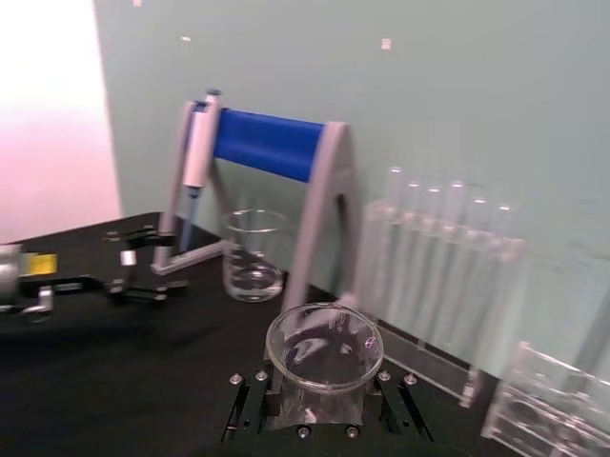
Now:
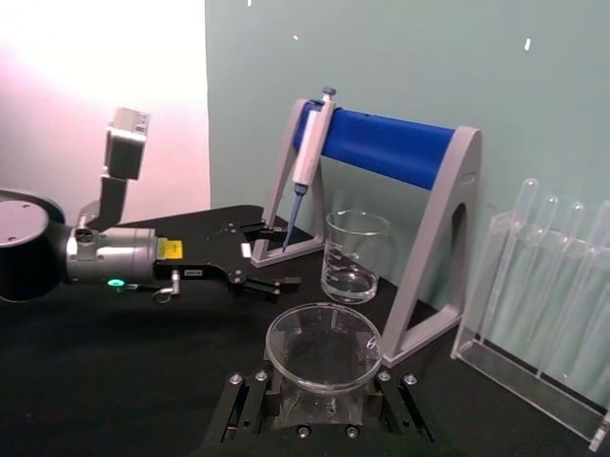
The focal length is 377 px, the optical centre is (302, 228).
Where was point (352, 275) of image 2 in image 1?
[256, 273]
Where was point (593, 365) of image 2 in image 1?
[466, 331]
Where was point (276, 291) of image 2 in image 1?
[160, 297]
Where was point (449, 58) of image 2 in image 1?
[324, 57]
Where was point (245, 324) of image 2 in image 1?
[143, 334]
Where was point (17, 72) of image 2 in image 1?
out of view
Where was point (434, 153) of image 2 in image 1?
[309, 148]
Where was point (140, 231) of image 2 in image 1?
[4, 248]
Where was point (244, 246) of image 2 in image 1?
[126, 253]
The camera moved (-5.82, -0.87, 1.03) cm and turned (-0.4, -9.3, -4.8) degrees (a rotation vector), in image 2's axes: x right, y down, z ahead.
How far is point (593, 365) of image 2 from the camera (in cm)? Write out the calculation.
Match in image 1: (466, 331)
Lens distortion: small
Without the rotation = (466, 331) rotated by (0.4, 9.3, 4.8) degrees = (534, 354)
Disparity in x = 534 − 593 = -59 px
Pixels from centre = 534 − 302 = 232 px
Depth = (focal length × move right − pixels from centre × move ahead) / disparity = (377 × (-5.82) − 232 × 1.03) / (-59) = (-2194.14 − 238.96) / (-59) = -2433.1 / (-59) = 41.2 cm
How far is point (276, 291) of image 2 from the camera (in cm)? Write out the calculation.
Match in image 1: (160, 297)
Lens distortion: small
Without the rotation = (160, 297) rotated by (0.4, 9.3, 4.8) degrees = (222, 282)
Disparity in x = 222 − 276 = -54 px
Pixels from centre = 222 − 302 = -80 px
Depth = (focal length × move right − pixels from centre × move ahead) / disparity = (377 × (-5.82) − (-80) × 1.03) / (-54) = (-2194.14 − (-82.4)) / (-54) = -2111.74 / (-54) = 39.1 cm
